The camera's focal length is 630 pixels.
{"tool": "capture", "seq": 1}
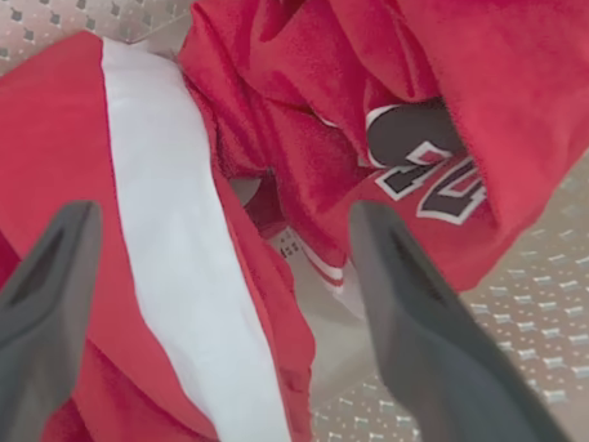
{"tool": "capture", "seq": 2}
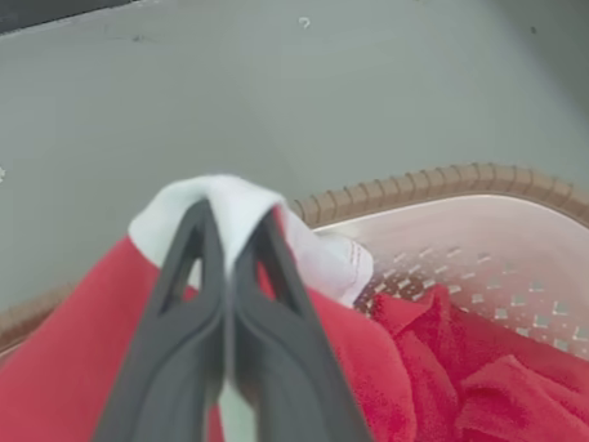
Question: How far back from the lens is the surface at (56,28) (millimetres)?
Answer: 445 millimetres.

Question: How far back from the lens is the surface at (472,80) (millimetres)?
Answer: 486 millimetres.

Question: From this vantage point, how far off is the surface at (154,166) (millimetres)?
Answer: 410 millimetres.

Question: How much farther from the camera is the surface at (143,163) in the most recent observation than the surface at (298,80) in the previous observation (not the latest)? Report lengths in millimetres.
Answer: 199 millimetres.

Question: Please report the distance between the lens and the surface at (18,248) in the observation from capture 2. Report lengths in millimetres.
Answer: 371 millimetres.

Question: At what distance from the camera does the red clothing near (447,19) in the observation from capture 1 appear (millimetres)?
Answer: 171 millimetres.

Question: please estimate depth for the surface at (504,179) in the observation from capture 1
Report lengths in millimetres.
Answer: 167 millimetres.

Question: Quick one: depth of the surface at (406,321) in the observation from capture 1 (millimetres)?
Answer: 83 millimetres.

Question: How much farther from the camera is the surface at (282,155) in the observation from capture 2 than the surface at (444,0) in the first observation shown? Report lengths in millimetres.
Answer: 257 millimetres.

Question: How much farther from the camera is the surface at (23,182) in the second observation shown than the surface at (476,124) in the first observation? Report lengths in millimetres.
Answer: 224 millimetres.

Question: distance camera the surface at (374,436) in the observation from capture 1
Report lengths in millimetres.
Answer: 250 millimetres.

